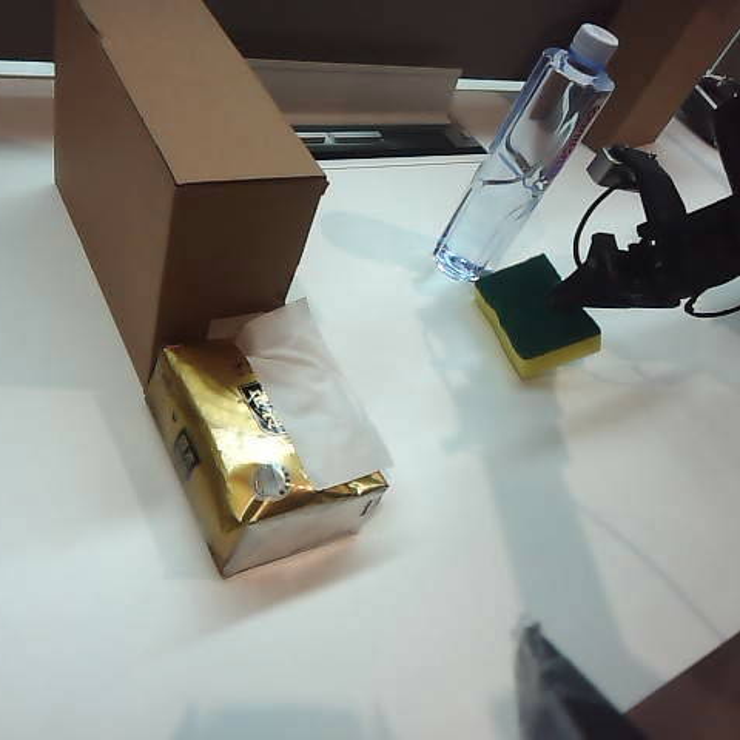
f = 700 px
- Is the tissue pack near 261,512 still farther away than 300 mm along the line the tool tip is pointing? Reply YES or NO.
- NO
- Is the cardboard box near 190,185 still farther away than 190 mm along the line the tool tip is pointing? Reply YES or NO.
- YES
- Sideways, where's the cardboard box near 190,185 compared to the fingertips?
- left: 55 mm
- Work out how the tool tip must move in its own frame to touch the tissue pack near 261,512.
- left: 20 mm; down: 170 mm; forward: 229 mm
